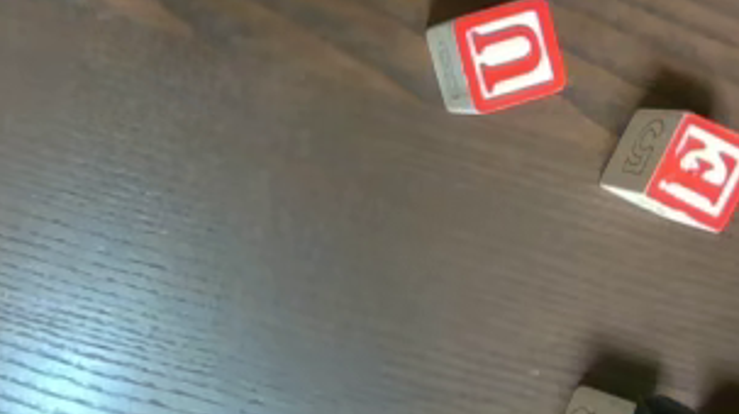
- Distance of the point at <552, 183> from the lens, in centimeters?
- 29.1 centimeters
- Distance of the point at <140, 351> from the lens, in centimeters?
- 26.9 centimeters
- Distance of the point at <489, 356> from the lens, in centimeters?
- 29.5 centimeters
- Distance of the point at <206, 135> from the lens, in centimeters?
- 26.4 centimeters
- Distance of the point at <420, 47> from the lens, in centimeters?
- 27.5 centimeters
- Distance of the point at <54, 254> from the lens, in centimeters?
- 25.8 centimeters
